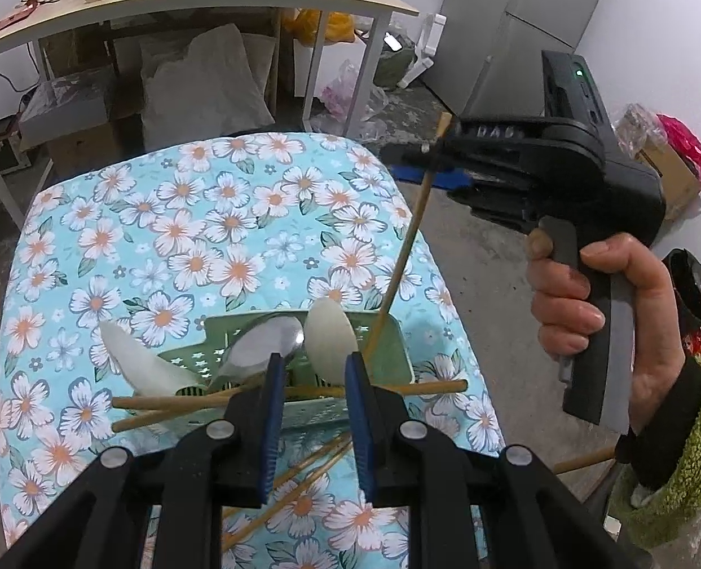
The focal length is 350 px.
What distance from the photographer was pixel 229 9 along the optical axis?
43.62 inches

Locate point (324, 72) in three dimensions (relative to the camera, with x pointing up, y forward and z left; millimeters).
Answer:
(927, 1316, 90)

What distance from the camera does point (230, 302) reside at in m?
0.362

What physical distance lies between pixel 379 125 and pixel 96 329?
1413 millimetres

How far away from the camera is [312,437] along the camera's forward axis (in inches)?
12.33

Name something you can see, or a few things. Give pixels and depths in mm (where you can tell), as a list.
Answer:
- green utensil basket (389, 360): 243 mm
- floral tablecloth (198, 241): 391 mm
- metal spoon (268, 346)
- wooden desk (175, 5): 434 mm
- cloth (294, 484): 283 mm

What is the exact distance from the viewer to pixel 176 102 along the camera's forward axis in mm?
944

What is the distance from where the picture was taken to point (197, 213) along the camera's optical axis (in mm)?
413

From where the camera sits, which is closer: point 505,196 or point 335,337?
point 335,337

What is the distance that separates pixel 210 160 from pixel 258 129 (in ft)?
3.209

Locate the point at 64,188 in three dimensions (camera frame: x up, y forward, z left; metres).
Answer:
(0.147, 0.374, 0.424)

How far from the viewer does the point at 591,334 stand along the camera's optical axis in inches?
5.65

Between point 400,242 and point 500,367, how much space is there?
0.739 m

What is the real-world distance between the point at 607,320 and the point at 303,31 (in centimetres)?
165.0

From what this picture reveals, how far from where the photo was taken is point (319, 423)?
31.1cm

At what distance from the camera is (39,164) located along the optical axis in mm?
944

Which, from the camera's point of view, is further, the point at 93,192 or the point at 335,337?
the point at 93,192

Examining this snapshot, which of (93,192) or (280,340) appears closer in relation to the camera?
(280,340)
